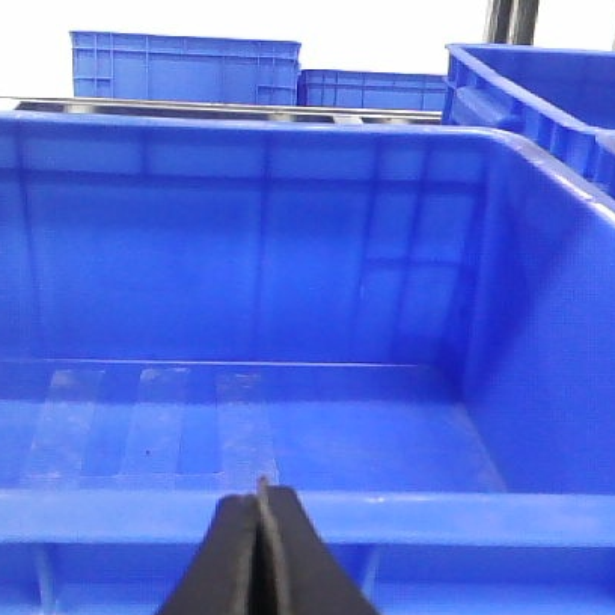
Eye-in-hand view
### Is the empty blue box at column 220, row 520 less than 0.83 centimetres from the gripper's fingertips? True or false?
false

